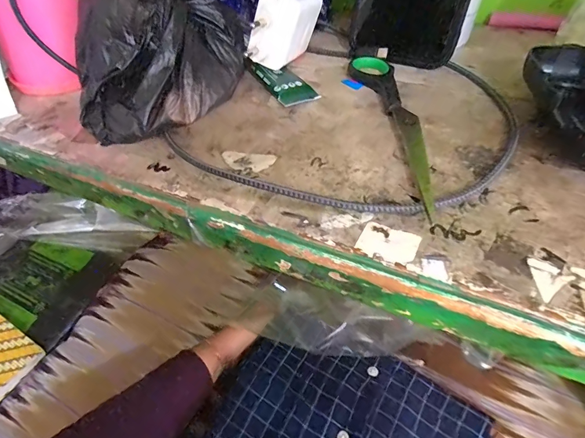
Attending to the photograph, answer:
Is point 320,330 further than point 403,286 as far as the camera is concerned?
Yes

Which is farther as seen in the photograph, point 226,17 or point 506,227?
point 226,17

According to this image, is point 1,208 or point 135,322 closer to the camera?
point 135,322

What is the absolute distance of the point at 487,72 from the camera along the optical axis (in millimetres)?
264

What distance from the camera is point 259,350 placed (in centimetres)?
48.1

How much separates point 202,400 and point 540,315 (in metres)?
0.40

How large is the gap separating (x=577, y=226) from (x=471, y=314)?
67 millimetres

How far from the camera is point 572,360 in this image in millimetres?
139

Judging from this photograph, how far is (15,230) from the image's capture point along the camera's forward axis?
2.545 ft

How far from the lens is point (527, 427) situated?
1.761 ft

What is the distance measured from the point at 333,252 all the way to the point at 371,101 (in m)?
0.13

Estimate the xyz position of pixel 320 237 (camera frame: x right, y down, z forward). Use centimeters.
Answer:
(1.2, 0.8, 16.3)

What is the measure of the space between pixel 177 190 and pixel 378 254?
0.340ft

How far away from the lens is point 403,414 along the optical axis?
0.42 metres

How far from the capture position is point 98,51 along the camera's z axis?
20.7 centimetres

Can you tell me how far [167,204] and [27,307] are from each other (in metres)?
0.73

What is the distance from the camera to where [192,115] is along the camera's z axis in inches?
8.77

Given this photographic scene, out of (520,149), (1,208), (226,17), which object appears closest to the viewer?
(520,149)

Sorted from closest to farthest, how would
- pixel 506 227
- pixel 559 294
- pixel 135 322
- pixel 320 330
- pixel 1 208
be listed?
pixel 559 294, pixel 506 227, pixel 320 330, pixel 135 322, pixel 1 208

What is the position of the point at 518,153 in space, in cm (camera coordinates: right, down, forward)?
(11.7, -3.5, 19.8)

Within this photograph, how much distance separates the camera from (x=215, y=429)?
1.361 feet

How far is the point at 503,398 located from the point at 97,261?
2.507 ft

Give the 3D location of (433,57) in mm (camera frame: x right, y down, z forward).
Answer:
(101, -118, 263)
